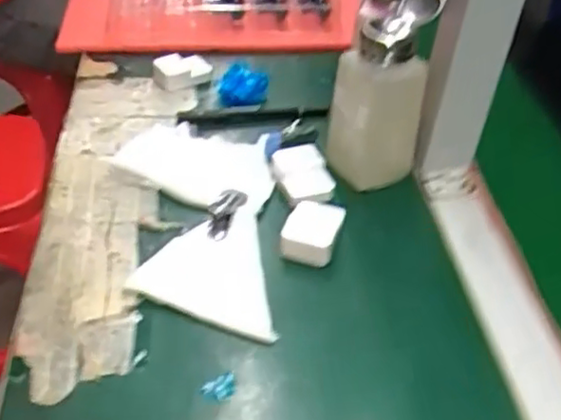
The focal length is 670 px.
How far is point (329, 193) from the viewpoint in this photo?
0.519 metres

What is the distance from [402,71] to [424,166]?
4.00 inches

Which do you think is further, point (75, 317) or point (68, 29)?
point (68, 29)

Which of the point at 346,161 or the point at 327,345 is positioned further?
the point at 346,161

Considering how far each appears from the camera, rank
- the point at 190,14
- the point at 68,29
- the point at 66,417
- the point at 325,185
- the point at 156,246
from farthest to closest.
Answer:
the point at 68,29, the point at 190,14, the point at 325,185, the point at 156,246, the point at 66,417

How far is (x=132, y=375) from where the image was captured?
40.2 centimetres

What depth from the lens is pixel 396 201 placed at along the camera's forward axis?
0.516m

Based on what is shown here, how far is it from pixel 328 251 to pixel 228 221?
0.257ft

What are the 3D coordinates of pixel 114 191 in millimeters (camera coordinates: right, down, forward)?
(-129, -15, 516)

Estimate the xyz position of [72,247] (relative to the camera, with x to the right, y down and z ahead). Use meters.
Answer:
(-0.150, 0.027, 0.477)

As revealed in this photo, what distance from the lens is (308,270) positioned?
18.83 inches

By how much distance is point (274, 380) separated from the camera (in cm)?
40.6

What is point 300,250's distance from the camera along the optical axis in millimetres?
469

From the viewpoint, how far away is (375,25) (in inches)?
18.86

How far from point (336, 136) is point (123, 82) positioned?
23.2 cm

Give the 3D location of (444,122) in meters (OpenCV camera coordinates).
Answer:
(0.124, -0.066, 0.515)

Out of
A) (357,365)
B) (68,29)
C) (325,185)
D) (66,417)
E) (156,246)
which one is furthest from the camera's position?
(68,29)

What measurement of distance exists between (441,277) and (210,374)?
0.163 meters

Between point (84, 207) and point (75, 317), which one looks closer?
point (75, 317)

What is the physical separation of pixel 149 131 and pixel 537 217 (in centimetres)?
41.2

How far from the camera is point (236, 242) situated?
490mm

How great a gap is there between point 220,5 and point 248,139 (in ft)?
0.626

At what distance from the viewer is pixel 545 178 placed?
28.17 inches
